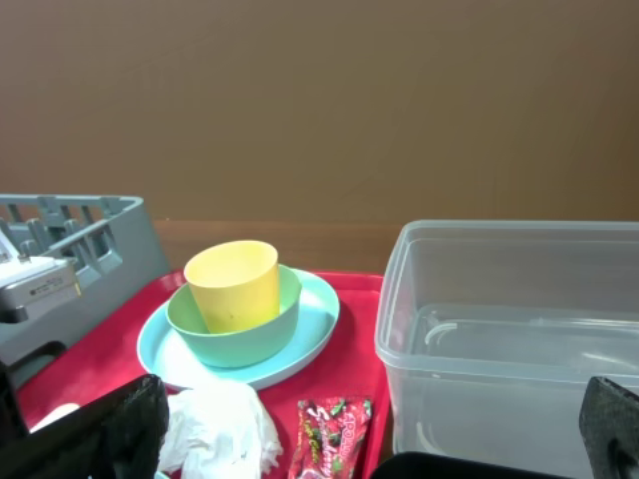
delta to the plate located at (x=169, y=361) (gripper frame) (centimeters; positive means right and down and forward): -18.1, 18.5, 22.6
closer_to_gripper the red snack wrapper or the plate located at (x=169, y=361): red snack wrapper
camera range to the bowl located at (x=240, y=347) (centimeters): 34.1
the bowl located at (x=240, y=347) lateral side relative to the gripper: left
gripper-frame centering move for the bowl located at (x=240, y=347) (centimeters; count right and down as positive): -10.7, 15.0
